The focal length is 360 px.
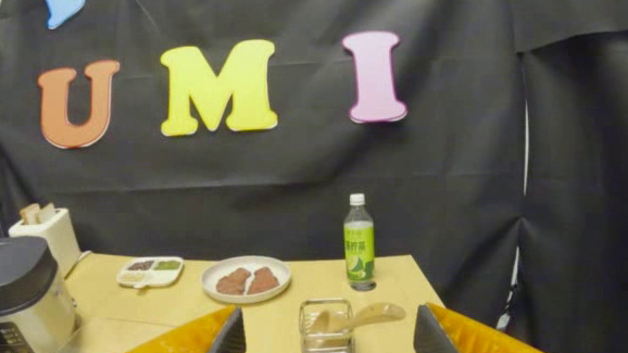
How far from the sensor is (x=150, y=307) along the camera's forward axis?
1.982 ft

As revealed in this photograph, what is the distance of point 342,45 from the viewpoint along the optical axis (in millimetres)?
962

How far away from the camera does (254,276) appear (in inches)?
29.95

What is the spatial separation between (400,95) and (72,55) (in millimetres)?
1019

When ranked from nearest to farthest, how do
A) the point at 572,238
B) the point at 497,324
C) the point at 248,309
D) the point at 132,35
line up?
the point at 248,309, the point at 572,238, the point at 132,35, the point at 497,324

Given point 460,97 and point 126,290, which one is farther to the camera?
point 460,97

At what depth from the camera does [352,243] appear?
2.267 feet

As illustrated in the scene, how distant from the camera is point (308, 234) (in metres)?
1.01

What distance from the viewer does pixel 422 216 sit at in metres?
0.97

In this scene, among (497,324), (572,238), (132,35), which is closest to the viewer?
(572,238)

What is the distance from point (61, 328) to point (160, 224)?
60.0cm

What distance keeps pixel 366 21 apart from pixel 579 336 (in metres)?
1.21

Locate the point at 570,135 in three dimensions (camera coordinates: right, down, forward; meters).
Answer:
(0.669, -0.124, 0.724)

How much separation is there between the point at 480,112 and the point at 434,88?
0.16 m

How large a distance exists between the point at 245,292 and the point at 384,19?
92.1 cm

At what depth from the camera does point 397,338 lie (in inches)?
19.52

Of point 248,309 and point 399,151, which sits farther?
point 399,151

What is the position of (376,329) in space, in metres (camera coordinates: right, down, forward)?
(0.103, 0.292, 0.528)

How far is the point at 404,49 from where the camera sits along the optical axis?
92.9 centimetres

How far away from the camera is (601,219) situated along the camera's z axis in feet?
2.06

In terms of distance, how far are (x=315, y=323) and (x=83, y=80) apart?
0.99 metres

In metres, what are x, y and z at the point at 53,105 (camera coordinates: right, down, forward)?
(-0.798, -0.244, 0.823)

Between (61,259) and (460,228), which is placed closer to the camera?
(61,259)
